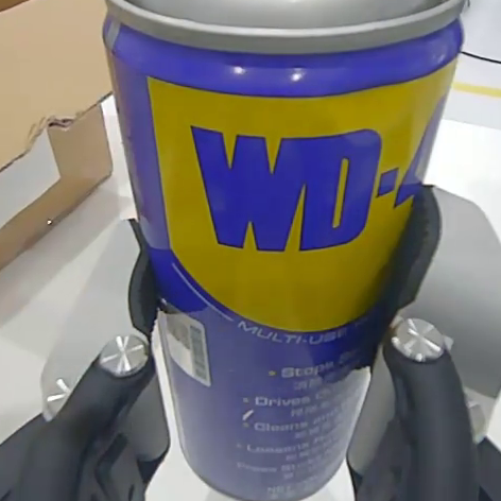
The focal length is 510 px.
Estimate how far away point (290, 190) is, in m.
0.081
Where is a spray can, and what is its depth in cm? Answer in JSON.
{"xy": [284, 35], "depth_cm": 6.7}
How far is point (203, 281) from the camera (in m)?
0.100
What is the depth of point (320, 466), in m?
0.138
